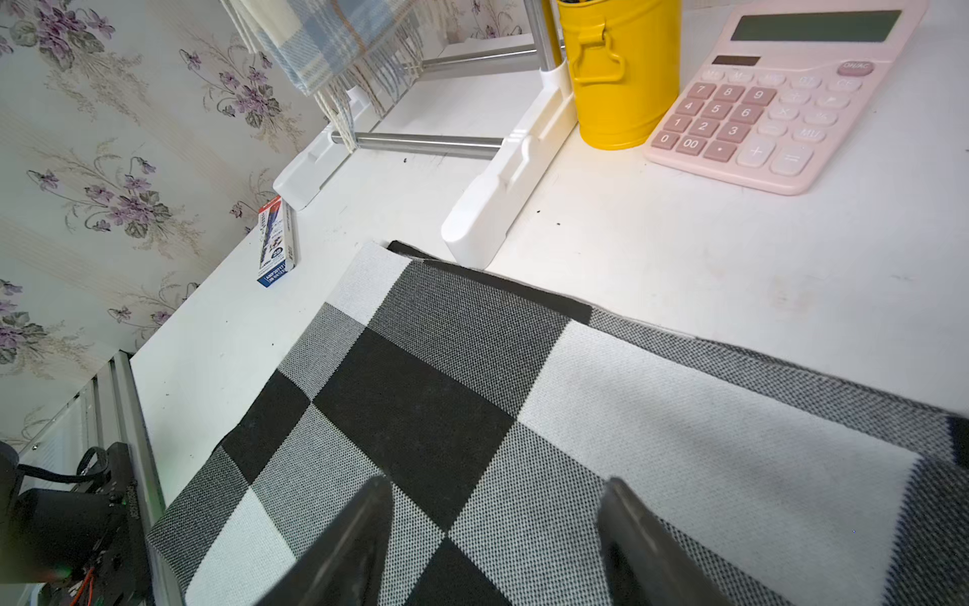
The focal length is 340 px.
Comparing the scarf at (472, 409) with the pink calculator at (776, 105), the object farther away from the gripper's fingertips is the pink calculator.
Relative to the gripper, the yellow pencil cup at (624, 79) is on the right.
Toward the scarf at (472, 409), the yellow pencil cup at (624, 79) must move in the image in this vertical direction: down.
